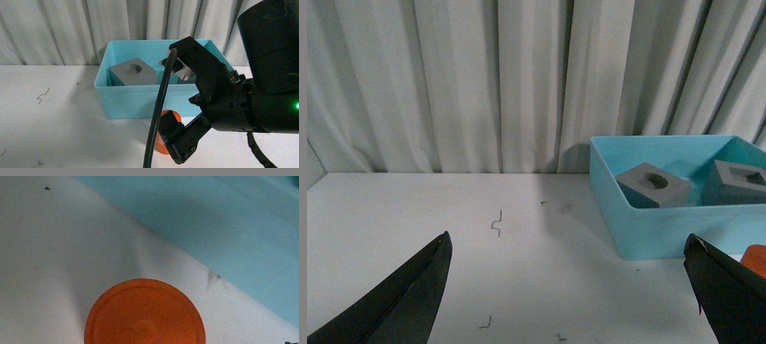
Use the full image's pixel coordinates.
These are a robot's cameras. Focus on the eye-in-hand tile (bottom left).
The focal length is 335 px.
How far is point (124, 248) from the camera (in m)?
0.225
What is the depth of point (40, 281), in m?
0.216
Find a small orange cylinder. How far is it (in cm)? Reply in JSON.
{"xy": [145, 338], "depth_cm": 12.5}
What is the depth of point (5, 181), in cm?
24.2
